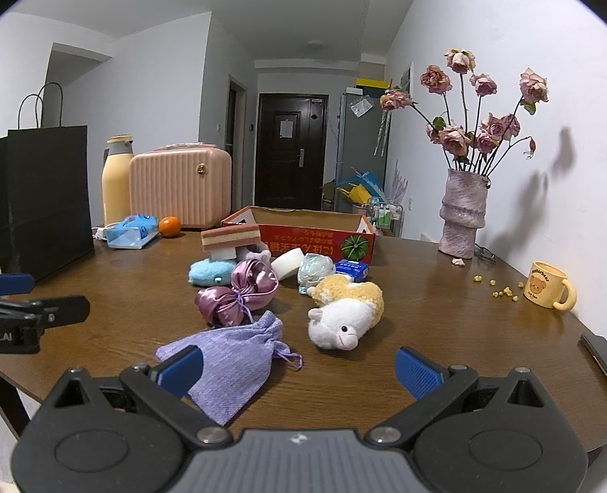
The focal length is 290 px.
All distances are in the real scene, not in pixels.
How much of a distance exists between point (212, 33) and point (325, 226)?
315.8 cm

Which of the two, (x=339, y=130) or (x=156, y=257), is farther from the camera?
(x=339, y=130)

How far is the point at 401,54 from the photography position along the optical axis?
2357 millimetres

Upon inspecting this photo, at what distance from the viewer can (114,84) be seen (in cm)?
265.6

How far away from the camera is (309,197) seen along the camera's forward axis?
5.226 metres

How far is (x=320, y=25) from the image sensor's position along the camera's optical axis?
2918 mm

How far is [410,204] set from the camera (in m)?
2.097

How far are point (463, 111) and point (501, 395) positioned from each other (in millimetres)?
1476

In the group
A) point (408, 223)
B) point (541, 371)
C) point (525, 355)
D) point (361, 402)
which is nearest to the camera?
point (361, 402)

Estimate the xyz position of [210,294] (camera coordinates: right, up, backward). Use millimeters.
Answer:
(-118, -59, -358)

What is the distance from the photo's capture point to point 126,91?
8.799ft

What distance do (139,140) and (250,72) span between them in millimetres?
2310

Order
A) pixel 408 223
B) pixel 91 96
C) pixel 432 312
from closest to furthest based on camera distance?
pixel 432 312 < pixel 408 223 < pixel 91 96

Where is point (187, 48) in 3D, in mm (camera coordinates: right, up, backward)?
(-1252, 2228, -2535)

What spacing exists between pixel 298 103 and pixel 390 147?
2.491 metres

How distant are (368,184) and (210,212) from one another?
2245mm

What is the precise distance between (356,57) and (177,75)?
8.947 feet

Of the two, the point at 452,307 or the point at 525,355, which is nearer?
the point at 525,355

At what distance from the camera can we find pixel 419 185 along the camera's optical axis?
1.899m

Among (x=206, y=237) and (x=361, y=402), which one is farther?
(x=206, y=237)

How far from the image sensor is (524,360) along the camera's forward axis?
308 millimetres

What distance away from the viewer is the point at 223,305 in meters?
0.353

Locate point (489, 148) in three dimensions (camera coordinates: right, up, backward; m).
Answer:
(0.453, 0.255, -0.594)
